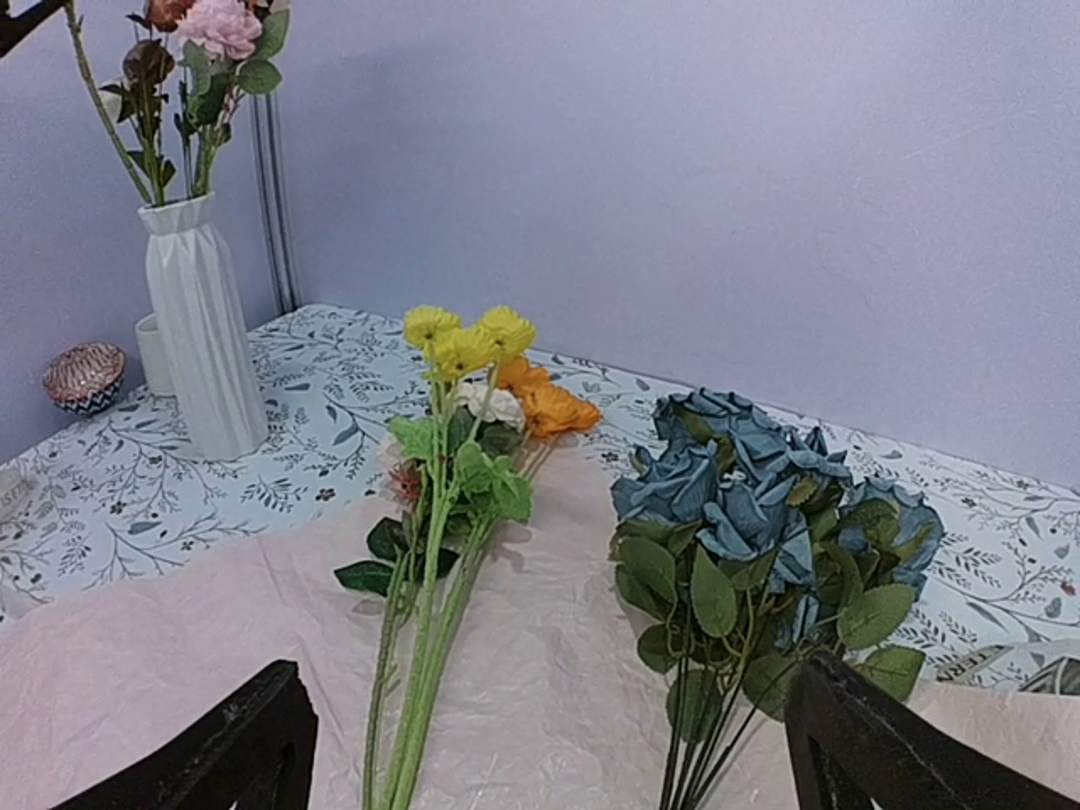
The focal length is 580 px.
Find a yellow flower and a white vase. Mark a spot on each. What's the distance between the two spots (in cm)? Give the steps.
Yellow flower: pixel (426, 321), depth ~ 48.0 cm
White vase: pixel (189, 260), depth ~ 39.3 cm
Gap in the image plane ~ 19.0 cm
Depth gap = 48.0 - 39.3 = 8.7 cm
Total distance = sqrt(gap in the image plane**2 + depth gap**2) = sqrt(19.0**2 + 8.7**2) = 20.9 cm
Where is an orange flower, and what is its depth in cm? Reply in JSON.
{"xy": [518, 375], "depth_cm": 57.1}
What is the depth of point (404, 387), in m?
0.607
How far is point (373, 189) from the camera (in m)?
0.698
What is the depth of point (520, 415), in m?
0.468
